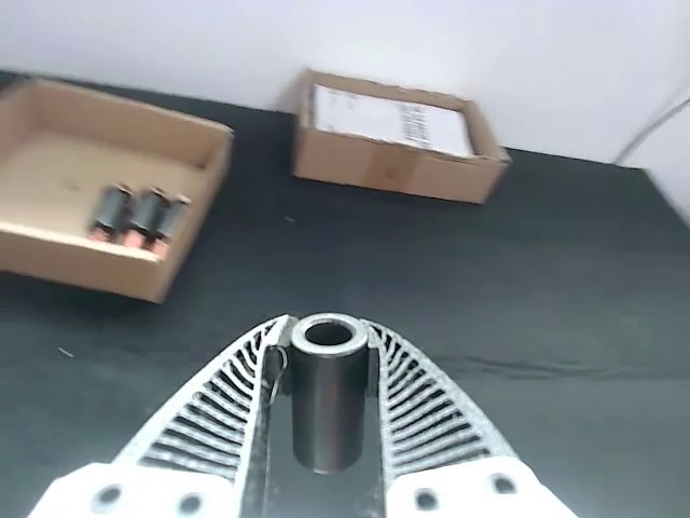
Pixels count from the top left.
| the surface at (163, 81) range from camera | 47.5 cm. |
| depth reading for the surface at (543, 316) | 38.8 cm. |
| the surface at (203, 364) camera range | 29.4 cm. |
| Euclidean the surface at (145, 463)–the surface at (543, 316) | 36.2 cm. |
